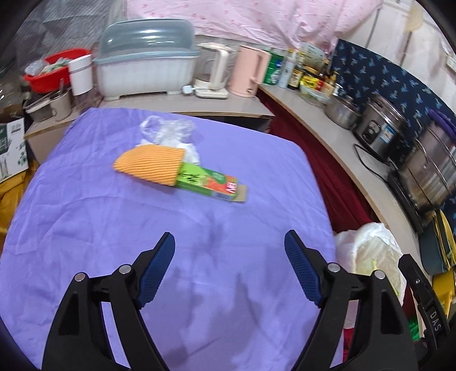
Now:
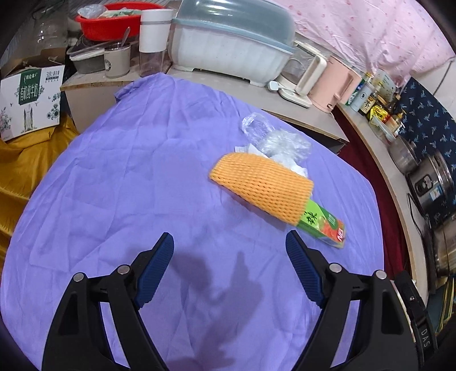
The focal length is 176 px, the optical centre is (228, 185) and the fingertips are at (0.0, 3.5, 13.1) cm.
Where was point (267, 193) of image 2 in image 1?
[147, 167]
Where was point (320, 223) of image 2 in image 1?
[203, 180]
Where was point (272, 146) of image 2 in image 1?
[160, 135]
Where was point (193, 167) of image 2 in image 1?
[106, 166]
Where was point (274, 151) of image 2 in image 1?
[162, 138]
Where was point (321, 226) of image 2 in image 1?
[205, 183]
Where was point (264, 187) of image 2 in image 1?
[145, 164]
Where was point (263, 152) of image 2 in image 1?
[153, 142]
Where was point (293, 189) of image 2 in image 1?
[166, 159]
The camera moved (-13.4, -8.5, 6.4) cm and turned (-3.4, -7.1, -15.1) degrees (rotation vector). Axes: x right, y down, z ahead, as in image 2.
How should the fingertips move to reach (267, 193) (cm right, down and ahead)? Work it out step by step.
In image 1: (147, 167)
Lens distortion: too large to triangulate
Depth by eye ≈ 21.4 cm
Right of the camera = (x - centre x) * depth / focal length = (267 - 228) * 21.4 / 176 = 4.7 cm
Down from the camera = (y - centre y) * depth / focal length = (193 - 185) * 21.4 / 176 = 1.0 cm
From the fingertips = (right, down, depth) - fingertips = (4.7, 1.0, 21.4) - (0.0, 3.5, 13.1) = (4.7, -2.5, 8.3) cm
Would the fingertips close on that exact spot? no
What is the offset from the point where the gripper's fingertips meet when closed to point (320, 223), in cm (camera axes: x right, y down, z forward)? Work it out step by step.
In image 1: (203, 180)
Lens distortion: too large to triangulate
Depth by eye ≈ 22.6 cm
Right of the camera ≈ 13.3 cm
Down from the camera ≈ 5.5 cm
From the fingertips = (right, down, depth) - fingertips = (13.3, 5.5, 22.6) - (0.0, 3.5, 13.1) = (13.3, 2.0, 9.5) cm
Would the fingertips close on that exact spot? no
